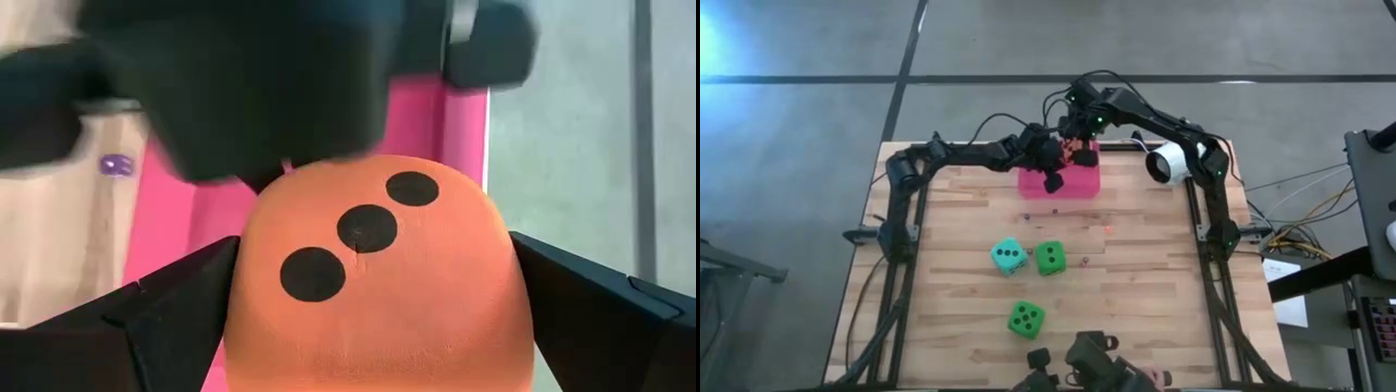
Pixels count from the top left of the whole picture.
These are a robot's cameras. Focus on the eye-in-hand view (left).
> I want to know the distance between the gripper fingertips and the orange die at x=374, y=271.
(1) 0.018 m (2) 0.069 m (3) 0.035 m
1
